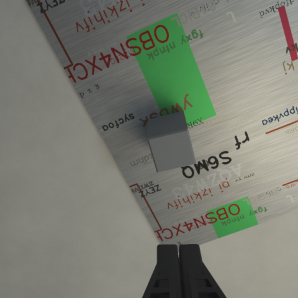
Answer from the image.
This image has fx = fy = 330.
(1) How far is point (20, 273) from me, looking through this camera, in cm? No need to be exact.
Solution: 38 centimetres.
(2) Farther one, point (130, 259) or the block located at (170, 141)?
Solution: Point (130, 259).
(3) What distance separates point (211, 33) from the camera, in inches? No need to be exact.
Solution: 10 inches.
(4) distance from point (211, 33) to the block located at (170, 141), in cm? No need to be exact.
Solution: 9 centimetres.
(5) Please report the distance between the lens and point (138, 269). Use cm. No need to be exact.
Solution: 37 centimetres.
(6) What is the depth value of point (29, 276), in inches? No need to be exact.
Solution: 15 inches.
